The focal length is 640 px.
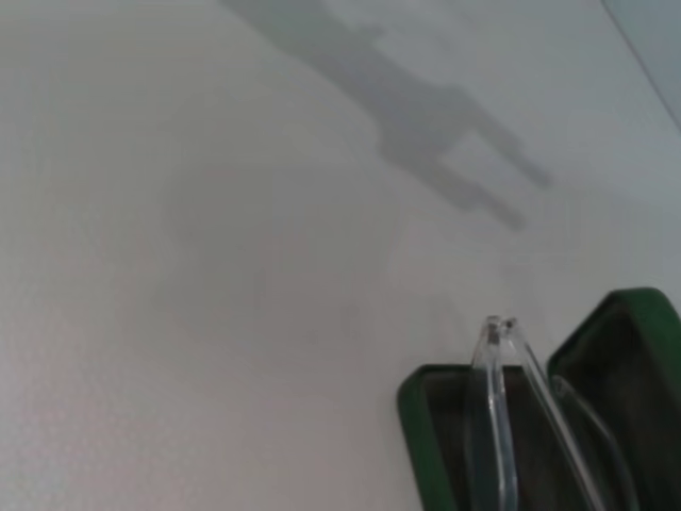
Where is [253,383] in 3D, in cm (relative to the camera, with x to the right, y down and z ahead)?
(-3.3, 4.5, 22.9)

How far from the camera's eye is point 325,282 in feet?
0.88

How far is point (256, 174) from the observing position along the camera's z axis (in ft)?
0.94

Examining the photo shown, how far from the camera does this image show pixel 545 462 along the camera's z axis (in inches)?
9.52

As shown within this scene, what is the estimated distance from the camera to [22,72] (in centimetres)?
26.3

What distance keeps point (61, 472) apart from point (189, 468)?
0.121 feet

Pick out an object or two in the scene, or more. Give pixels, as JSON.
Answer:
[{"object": "clear glasses", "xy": [499, 409]}]

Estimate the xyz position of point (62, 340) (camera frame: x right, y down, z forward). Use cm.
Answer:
(-9.1, 2.6, 20.8)

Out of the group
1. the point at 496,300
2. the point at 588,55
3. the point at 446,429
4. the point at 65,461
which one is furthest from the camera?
the point at 588,55

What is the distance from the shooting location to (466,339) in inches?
11.22

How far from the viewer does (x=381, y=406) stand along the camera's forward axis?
0.809 feet

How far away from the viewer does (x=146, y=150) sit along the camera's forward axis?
0.27 m

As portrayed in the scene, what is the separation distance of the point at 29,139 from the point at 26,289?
0.07 metres

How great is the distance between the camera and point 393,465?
23.4 centimetres

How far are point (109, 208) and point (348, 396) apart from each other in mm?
115

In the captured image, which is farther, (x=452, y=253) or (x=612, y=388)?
(x=452, y=253)

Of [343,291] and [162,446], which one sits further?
[343,291]

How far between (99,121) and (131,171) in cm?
2.7
